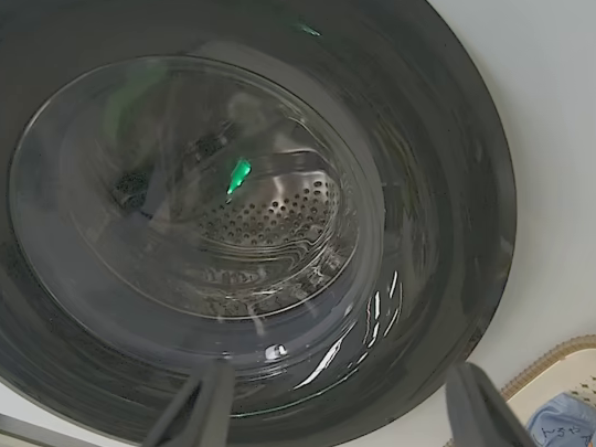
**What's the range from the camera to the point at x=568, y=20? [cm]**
36.4 centimeters

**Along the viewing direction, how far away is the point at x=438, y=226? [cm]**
39.5 centimeters

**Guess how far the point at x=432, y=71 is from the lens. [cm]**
34.6 centimeters

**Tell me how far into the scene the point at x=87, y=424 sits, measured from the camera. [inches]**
18.2 inches

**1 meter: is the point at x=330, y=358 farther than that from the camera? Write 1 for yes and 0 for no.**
0

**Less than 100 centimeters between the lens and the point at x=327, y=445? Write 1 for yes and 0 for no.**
1

